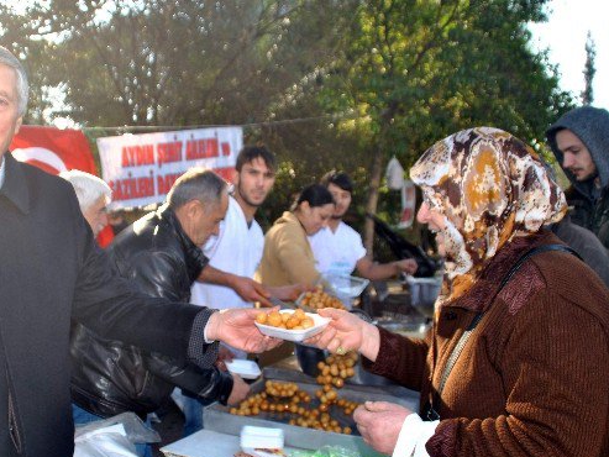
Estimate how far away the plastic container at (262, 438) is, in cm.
257.6
